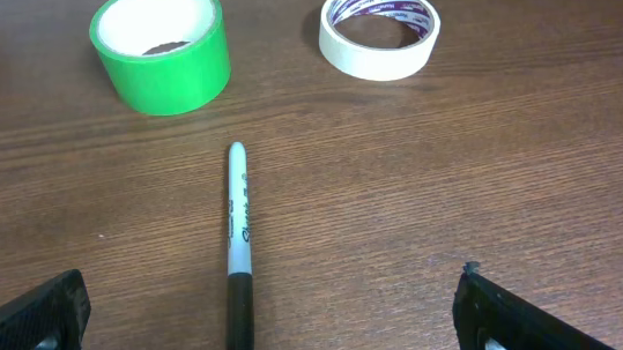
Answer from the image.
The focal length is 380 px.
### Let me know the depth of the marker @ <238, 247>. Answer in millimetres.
From the viewpoint of this photo, the marker @ <238, 247> is 197 mm away.

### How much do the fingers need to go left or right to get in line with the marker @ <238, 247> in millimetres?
Lining my fingers up with the marker @ <238, 247> takes a sideways move of 18 mm left.

